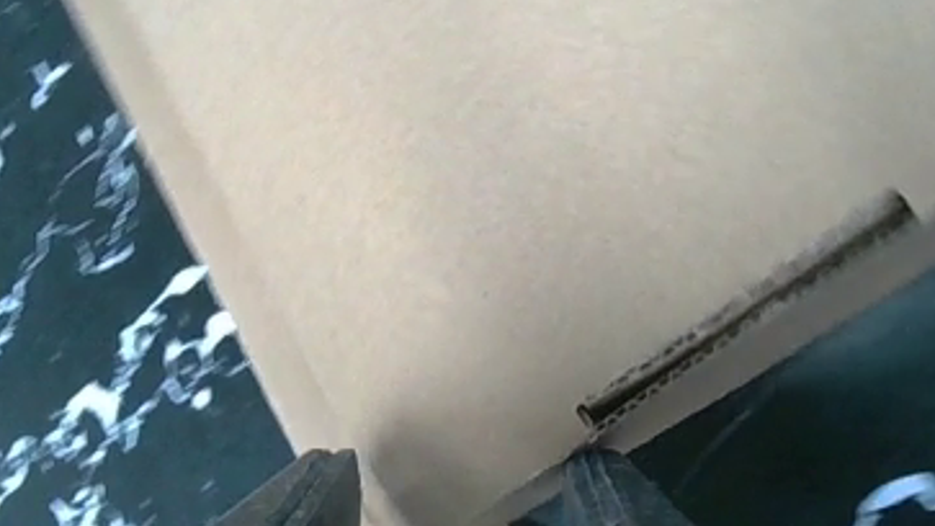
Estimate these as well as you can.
Determine how far the end effector tips are from the cardboard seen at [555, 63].
a: 6.4 centimeters
b: 2.9 centimeters

a

